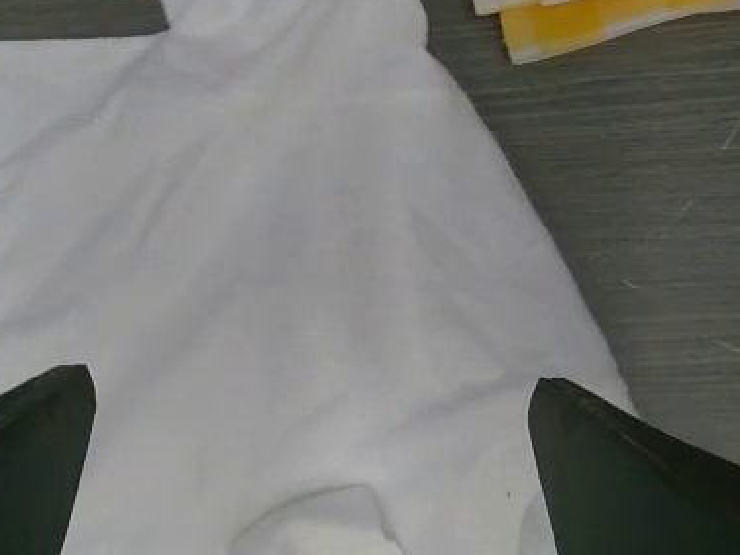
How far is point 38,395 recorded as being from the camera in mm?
122

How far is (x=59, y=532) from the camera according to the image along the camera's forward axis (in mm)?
130

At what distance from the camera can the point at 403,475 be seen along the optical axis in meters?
0.343

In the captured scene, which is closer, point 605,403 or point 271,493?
point 605,403

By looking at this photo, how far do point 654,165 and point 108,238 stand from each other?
0.243 m

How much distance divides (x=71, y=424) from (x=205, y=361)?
21.4cm

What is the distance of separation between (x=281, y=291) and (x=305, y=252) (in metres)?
0.021

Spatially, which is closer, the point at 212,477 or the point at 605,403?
the point at 605,403

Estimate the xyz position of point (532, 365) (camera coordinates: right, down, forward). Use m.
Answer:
(0.070, 0.039, 0.337)

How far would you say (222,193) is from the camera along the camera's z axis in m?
0.346

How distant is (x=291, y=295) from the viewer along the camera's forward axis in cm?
34.6

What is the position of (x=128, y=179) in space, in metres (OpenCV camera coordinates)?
(-0.110, -0.045, 0.345)

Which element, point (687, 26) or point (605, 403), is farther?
point (687, 26)

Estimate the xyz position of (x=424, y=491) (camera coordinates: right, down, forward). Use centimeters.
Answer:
(2.4, 9.6, 34.3)

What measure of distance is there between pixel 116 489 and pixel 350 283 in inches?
5.77

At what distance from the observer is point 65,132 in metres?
0.348

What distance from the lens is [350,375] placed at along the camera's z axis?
0.344 meters

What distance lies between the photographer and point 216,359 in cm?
34.8

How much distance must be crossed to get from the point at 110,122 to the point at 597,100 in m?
0.215

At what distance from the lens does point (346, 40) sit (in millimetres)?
322
